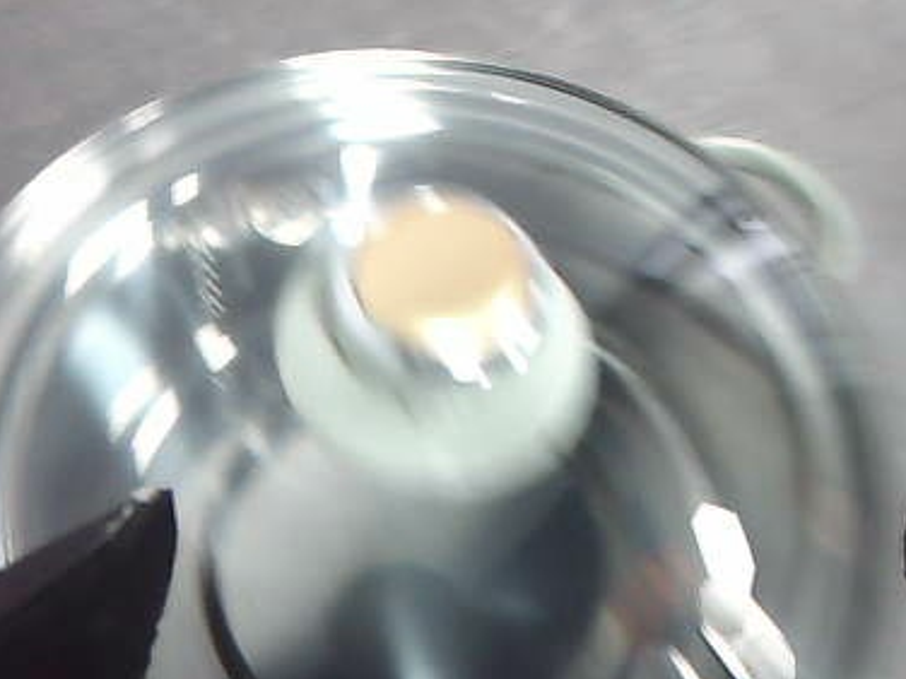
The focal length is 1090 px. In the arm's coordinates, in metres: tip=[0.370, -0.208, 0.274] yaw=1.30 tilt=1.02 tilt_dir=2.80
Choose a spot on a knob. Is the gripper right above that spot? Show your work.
Knob: at (439, 326)
Going straight down, the gripper lands: below the image
Gap right in the image ≈ -0.016 m
Gap up in the image ≈ 0.076 m
Image right, in the arm's axes = (cos(yaw), sin(yaw)) = (cos(1.30), sin(1.30)) = (0.267, 0.964)
Image up, in the arm's axes = (-sin(yaw), cos(yaw)) = (-0.964, 0.267)
Move = gap right × image right + gap up × image up = -0.016 × (0.267, 0.964) + 0.076 × (-0.964, 0.267) = (-0.078, 0.005) m
Target = tip + move = (0.370, -0.208) + (-0.078, 0.005) = (0.292, -0.203) m
Distance to move = √((-0.078)² + 0.005²) = 0.078 m
Lined up (within 0.02 m)? 0.078 ≥ 0.02, so no
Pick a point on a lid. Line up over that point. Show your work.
Lid: at (389, 446)
Going straight down, the gripper lands: below the image
Gap right in the image ≈ -0.025 m
Gap up in the image ≈ 0.061 m
Image right, in the arm's axes = (cos(yaw), sin(yaw)) = (cos(1.30), sin(1.30)) = (0.267, 0.964)
Image up, in the arm's axes = (-sin(yaw), cos(yaw)) = (-0.964, 0.267)
Move = gap right × image right + gap up × image up = -0.025 × (0.267, 0.964) + 0.061 × (-0.964, 0.267) = (-0.065, -0.008) m
Target = tip + move = (0.370, -0.208) + (-0.065, -0.008) = (0.305, -0.216) m
Distance to move = √((-0.065)² + (-0.008)²) = 0.065 m
Lined up before the move (within 0.02 m)? 0.065 ≥ 0.02, so no
